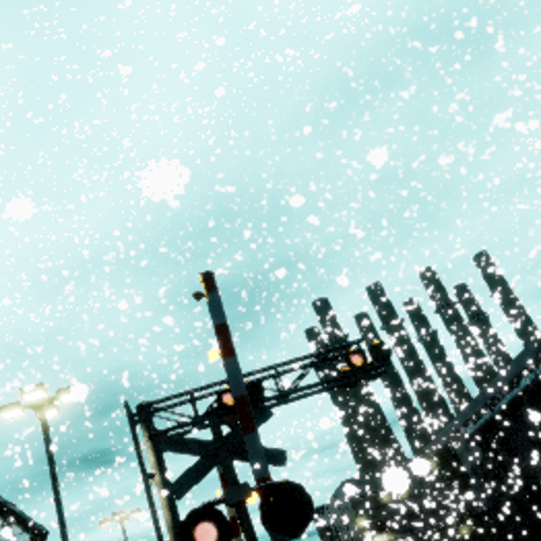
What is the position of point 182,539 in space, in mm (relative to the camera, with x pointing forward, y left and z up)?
(9326, 1307, -3724)

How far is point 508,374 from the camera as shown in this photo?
41.0 m

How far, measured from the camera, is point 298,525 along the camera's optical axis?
31.4ft

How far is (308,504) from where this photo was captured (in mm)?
9723

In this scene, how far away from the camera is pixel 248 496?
385 inches

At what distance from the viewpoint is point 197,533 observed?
30.7 feet

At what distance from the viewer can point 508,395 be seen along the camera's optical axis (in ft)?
134

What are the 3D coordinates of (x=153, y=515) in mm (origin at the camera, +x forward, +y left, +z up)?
(18582, 3421, -6795)

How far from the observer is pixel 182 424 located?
780 inches

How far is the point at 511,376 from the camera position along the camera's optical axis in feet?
134

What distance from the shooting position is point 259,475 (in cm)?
1006
